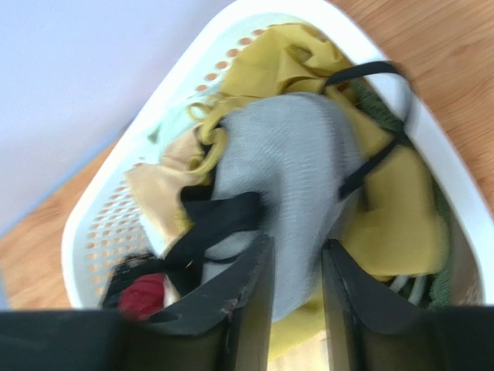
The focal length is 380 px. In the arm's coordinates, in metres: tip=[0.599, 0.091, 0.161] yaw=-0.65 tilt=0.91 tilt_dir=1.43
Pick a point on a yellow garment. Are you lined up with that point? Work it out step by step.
Yellow garment: pixel (396, 234)
Where the gripper would land if it went straight down: (406, 205)
Gap right in the picture: about 0.026 m, ignoring height (the point only appears left of the landing spot because of the viewpoint)
Gap up in the picture: about -0.001 m
Picture right, in the arm's axes = (cos(yaw), sin(yaw)) = (cos(-0.65), sin(-0.65)) = (0.796, -0.605)
Picture up, in the arm's axes = (-sin(yaw), cos(yaw)) = (0.605, 0.796)
Move = gap right * picture right + gap up * picture up = 0.026 * (0.796, -0.605) + (-0.001) * (0.605, 0.796) = (0.020, -0.017) m
Goal = tip + move = (0.599, 0.091) + (0.020, -0.017) = (0.619, 0.074) m
Length of the move = sqrt(0.020^2 + (-0.017)^2) = 0.026 m
Lined up (within 0.02 m)? 0.026 >= 0.02, so no
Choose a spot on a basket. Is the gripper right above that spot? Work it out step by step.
Basket: pixel (105, 231)
Where the gripper would land if it went straight down: (406, 205)
Gap right in the picture: about -0.269 m
Gap up in the picture: about -0.033 m
Picture right, in the arm's axes = (cos(yaw), sin(yaw)) = (cos(-0.65), sin(-0.65)) = (0.796, -0.605)
Picture up, in the arm's axes = (-sin(yaw), cos(yaw)) = (0.605, 0.796)
Move = gap right * picture right + gap up * picture up = -0.269 * (0.796, -0.605) + (-0.033) * (0.605, 0.796) = (-0.234, 0.136) m
Goal = tip + move = (0.599, 0.091) + (-0.234, 0.136) = (0.365, 0.227) m
Length of the move = sqrt((-0.234)^2 + 0.136^2) = 0.271 m
Lined up (within 0.02 m)? 0.271 >= 0.02, so no
